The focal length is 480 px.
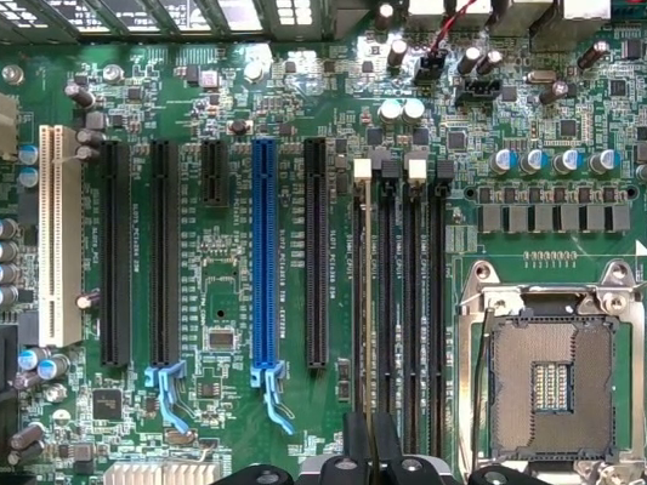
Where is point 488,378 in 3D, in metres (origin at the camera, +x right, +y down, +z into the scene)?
(0.068, 0.056, 0.194)

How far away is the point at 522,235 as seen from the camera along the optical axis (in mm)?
196

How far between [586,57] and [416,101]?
0.236ft

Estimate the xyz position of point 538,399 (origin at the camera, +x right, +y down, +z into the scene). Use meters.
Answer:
(0.089, 0.065, 0.193)

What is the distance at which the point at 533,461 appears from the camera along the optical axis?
0.631 ft

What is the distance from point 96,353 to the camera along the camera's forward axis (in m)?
0.20

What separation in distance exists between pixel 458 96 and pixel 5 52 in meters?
0.19

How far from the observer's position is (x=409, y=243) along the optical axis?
0.642 ft

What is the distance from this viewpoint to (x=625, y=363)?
0.19 metres

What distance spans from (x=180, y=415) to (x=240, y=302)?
2.11 inches

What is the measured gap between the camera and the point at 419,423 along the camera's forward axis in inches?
7.63

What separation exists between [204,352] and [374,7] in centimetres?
15.9

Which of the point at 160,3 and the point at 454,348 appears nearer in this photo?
the point at 160,3

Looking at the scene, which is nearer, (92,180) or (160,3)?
(160,3)

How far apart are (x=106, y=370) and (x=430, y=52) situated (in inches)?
7.21

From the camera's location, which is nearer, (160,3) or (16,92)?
(160,3)

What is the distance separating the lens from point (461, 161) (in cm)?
19.8

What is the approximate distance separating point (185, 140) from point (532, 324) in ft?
0.54

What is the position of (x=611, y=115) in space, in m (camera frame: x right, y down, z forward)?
(0.120, -0.053, 0.196)

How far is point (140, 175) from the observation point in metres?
0.20

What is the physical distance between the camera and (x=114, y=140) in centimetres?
20.0
